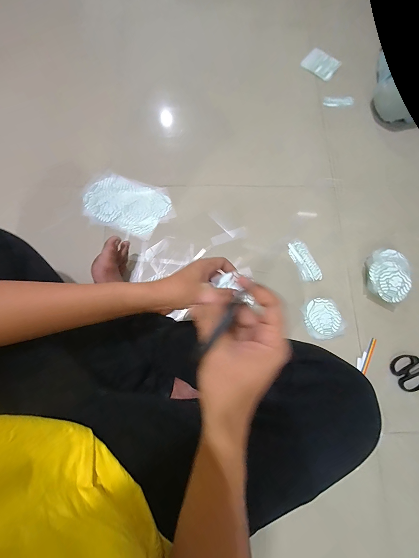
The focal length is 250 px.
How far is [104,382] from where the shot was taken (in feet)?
1.473

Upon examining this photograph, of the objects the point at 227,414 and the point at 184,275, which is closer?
the point at 227,414

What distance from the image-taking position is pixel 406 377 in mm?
548

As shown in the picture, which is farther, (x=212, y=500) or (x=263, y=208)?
(x=263, y=208)

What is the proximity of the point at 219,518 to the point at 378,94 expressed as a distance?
98.3cm

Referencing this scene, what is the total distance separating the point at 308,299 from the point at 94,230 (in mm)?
549

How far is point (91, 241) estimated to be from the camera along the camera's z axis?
0.631 metres

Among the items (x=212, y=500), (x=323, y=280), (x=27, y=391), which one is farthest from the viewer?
(x=323, y=280)

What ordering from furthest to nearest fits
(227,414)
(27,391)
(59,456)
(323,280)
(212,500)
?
(323,280)
(27,391)
(59,456)
(212,500)
(227,414)

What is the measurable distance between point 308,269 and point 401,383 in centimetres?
31.1

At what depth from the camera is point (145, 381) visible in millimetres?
471

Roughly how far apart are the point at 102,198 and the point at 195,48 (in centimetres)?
104.5

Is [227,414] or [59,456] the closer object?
[227,414]

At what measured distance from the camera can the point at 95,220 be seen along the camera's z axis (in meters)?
0.627

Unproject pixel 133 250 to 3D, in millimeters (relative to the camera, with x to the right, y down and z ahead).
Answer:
(-184, -69, 609)

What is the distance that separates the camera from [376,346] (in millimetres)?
571

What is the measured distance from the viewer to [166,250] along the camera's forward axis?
618 mm

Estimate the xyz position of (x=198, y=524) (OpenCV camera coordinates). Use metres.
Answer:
(-0.012, 0.266, 0.270)

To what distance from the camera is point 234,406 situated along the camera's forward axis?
8.97 inches

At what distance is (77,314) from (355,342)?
57.5 cm

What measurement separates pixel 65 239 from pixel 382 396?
2.667ft

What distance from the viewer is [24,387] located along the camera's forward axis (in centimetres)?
42.0

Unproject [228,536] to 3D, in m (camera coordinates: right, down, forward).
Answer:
(0.019, 0.262, 0.254)
